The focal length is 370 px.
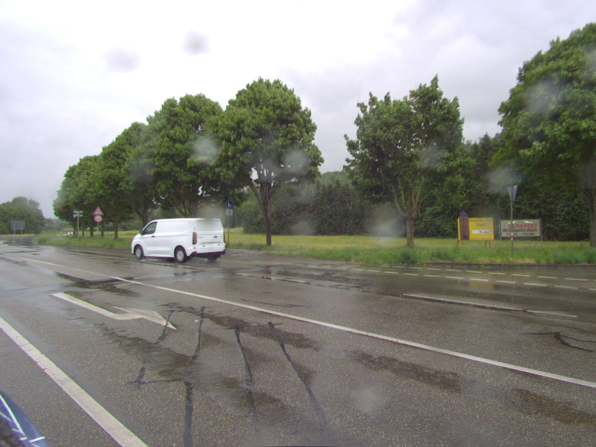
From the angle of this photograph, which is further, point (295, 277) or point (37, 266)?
point (37, 266)

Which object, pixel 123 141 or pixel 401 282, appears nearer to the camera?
pixel 401 282

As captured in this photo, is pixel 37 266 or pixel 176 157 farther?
pixel 176 157

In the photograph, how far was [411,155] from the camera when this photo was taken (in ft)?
71.0

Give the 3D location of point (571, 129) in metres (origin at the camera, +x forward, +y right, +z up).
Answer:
(16.79, 12.46, 4.18)

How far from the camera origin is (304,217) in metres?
63.6

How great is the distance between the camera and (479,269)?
14.3 m

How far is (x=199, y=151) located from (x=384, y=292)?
14.0 metres

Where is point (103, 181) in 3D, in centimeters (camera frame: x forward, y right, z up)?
(3512, -1827, 384)

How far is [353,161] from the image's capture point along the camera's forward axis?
21155 millimetres

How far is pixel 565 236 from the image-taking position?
116ft

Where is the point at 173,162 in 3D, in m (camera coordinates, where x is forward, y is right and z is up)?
(28.26, -9.41, 4.48)

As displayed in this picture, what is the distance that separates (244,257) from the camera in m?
19.6

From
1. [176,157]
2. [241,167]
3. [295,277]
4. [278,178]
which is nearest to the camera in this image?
[295,277]

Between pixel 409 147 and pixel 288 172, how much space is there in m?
7.28

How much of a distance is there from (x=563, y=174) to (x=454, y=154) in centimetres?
917

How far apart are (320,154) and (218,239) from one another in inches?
430

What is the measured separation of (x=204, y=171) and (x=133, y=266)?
936 cm

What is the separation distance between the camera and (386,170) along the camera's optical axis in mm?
20332

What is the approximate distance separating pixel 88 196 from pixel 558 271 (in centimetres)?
4370

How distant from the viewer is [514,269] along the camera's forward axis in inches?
556

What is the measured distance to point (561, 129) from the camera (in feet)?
55.9

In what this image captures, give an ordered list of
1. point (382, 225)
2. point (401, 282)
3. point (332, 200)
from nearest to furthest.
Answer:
point (401, 282)
point (382, 225)
point (332, 200)
